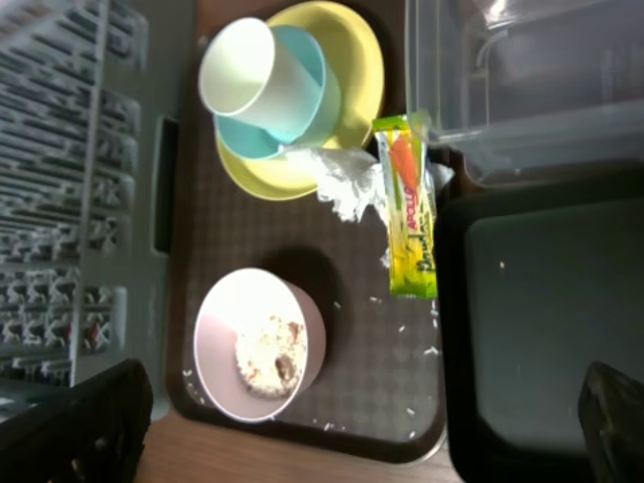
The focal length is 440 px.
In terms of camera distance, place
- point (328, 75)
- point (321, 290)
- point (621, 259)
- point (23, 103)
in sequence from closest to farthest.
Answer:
point (621, 259) < point (328, 75) < point (321, 290) < point (23, 103)

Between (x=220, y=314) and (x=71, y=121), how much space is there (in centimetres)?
31.8

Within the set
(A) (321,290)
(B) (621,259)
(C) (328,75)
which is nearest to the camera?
(B) (621,259)

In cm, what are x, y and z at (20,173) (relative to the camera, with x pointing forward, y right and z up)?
(58.0, -37.9, 8.6)

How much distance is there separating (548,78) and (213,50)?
0.255m

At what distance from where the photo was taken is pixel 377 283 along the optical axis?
347 millimetres

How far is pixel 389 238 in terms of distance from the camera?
318mm

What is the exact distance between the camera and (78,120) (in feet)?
1.724

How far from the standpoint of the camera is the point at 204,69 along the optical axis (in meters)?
0.356

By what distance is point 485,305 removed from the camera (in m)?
0.299

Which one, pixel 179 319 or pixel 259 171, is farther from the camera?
pixel 179 319

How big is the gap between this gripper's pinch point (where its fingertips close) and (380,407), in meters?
0.260

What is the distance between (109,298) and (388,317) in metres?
0.263

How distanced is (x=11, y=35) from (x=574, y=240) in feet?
2.181

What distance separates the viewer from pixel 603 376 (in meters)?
0.083

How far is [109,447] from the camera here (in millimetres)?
87

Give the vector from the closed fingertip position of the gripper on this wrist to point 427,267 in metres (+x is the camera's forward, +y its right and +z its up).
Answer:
(0.208, 0.067, 0.016)

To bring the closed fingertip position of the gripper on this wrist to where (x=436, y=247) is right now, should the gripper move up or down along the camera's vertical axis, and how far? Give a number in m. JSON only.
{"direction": "up", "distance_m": 0.030}

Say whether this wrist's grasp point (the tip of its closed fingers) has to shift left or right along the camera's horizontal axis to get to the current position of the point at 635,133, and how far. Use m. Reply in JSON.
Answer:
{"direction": "right", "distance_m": 0.154}

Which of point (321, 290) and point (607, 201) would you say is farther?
point (321, 290)

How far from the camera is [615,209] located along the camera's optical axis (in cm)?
26.1

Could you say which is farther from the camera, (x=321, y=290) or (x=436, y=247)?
(x=321, y=290)

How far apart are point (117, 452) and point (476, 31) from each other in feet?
1.114

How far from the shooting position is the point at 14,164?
0.586 metres

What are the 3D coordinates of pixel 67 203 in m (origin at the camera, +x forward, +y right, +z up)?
(0.569, -0.315, 0.048)

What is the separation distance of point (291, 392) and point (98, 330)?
0.625 ft

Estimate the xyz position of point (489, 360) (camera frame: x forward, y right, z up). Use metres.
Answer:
(0.293, 0.116, -0.082)
